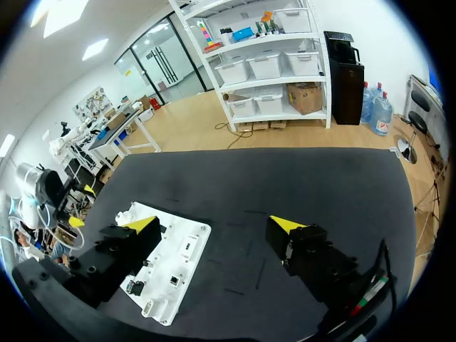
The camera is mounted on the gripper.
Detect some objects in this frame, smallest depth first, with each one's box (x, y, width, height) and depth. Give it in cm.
1. white plastic panel: [116, 202, 95, 124], 24.5 cm
2. white storage bin: [285, 51, 34, 25], 85.3 cm
3. white storage bin: [247, 50, 34, 30], 102.7 cm
4. white metal shelf: [220, 69, 106, 23], 103.3 cm
5. cardboard box: [287, 83, 36, 32], 111.7 cm
6. white storage bin: [214, 56, 35, 28], 119.2 cm
7. white storage bin: [254, 86, 30, 29], 129.8 cm
8. white metal shelf: [232, 104, 95, 19], 134.1 cm
9. cardboard box: [270, 120, 17, 8], 146.1 cm
10. white storage bin: [227, 88, 30, 30], 148.1 cm
11. cardboard box: [253, 121, 16, 9], 152.1 cm
12. cardboard box: [107, 113, 19, 17], 153.9 cm
13. cardboard box: [237, 123, 16, 9], 170.2 cm
14. cardboard box: [137, 95, 14, 15], 334.6 cm

